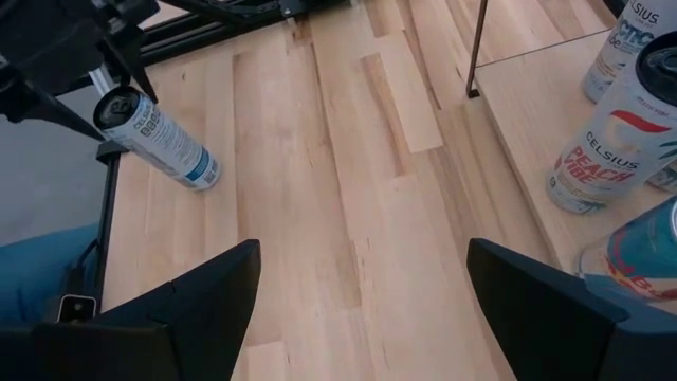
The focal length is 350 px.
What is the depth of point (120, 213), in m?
0.491
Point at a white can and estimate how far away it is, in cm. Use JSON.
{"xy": [621, 148], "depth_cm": 21.6}
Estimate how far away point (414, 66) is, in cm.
47.5
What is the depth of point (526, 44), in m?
0.448
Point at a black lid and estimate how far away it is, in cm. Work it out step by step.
Pixel: (119, 104)
Edge pixels: (98, 126), (134, 89)
Size in the image = √((134 - 98)² + (126 - 89)²) = 52 px
Real size ≈ 5.1 cm
Depth = focal length · real size / size in the image = 350 · 5.1 / 52 = 34.3 cm
